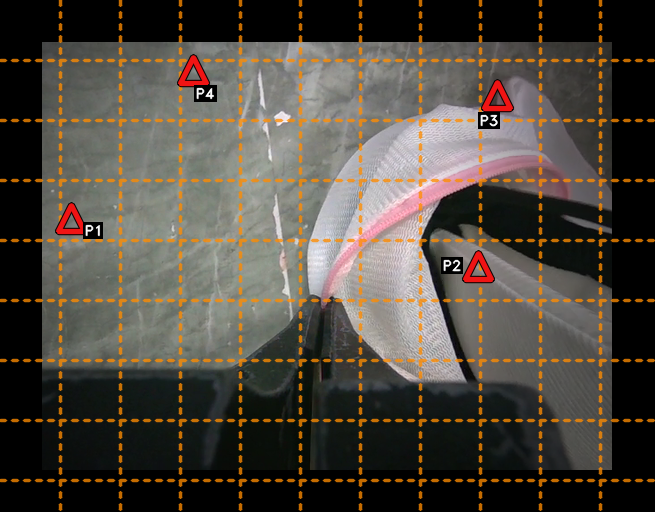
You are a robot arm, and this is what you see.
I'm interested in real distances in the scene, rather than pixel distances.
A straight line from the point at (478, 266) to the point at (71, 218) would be six inches long.
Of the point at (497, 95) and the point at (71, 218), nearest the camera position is the point at (71, 218).
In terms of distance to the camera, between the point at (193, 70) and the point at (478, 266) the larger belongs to the point at (193, 70).
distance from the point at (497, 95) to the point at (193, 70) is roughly eight inches
